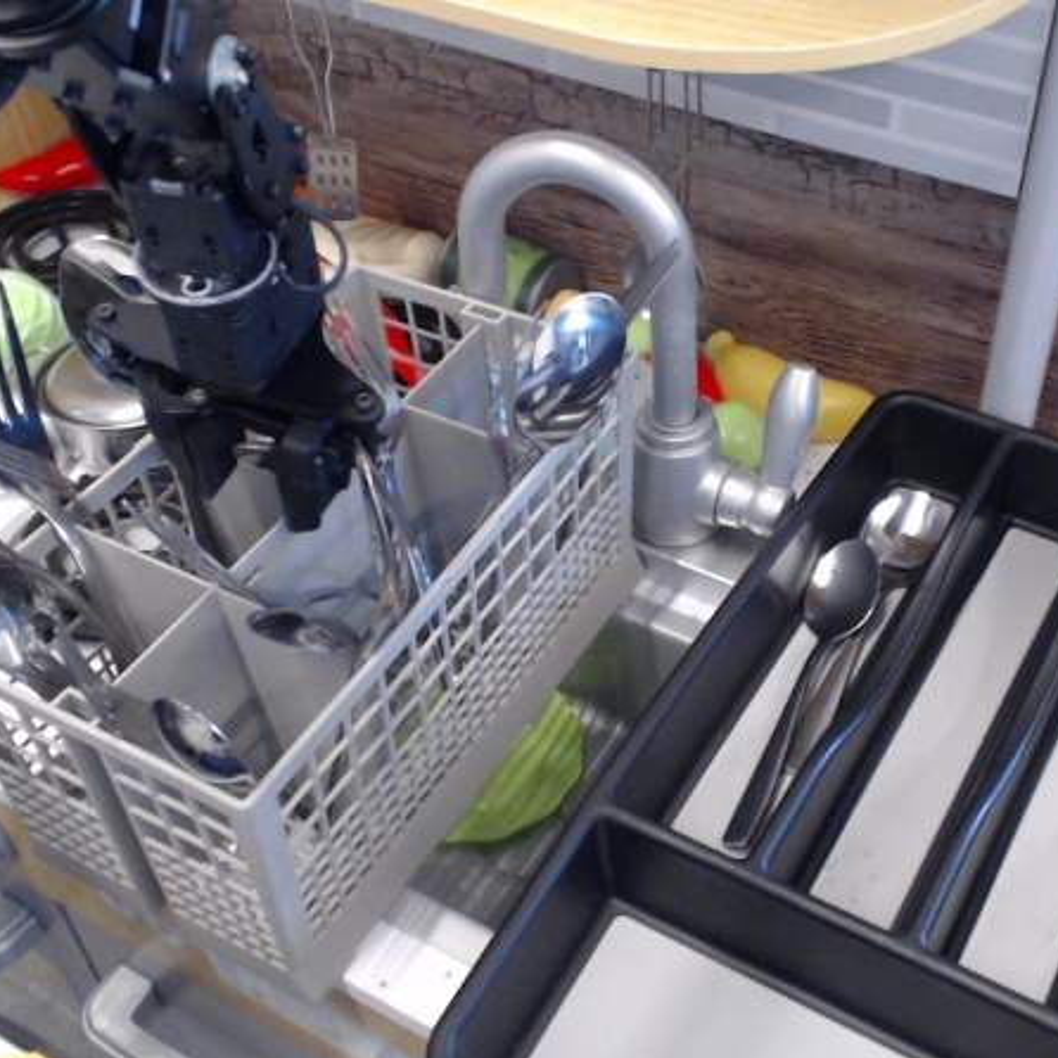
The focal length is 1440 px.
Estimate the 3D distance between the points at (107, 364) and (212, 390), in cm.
5.3
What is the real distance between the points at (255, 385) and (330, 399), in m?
0.023
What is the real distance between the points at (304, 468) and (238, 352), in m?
0.046
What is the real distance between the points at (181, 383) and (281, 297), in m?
0.057
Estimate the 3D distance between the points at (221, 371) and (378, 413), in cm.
4.9
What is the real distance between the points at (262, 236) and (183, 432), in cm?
8.6
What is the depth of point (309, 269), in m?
0.451
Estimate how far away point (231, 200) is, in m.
0.391
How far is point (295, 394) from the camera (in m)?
0.449
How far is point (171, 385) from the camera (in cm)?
46.7
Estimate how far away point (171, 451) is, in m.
0.486
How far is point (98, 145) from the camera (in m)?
0.381
